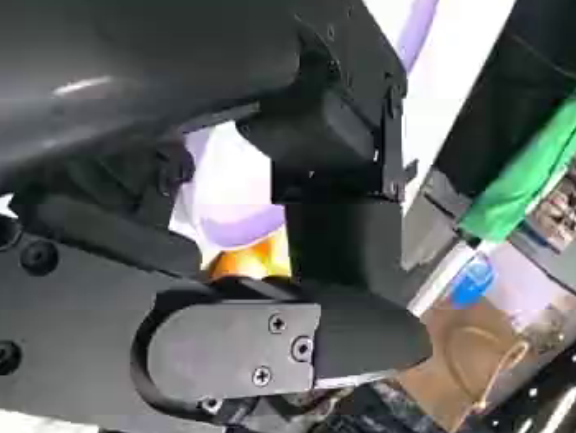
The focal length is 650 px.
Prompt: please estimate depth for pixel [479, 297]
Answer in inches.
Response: 59.9 in

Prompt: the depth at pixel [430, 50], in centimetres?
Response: 52.6 cm

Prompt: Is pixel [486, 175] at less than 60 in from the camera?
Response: yes

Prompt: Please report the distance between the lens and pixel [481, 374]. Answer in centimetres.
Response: 148.1 cm

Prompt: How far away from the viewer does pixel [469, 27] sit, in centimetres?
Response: 56.6 cm

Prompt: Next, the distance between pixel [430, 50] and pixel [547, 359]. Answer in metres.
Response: 6.034 m

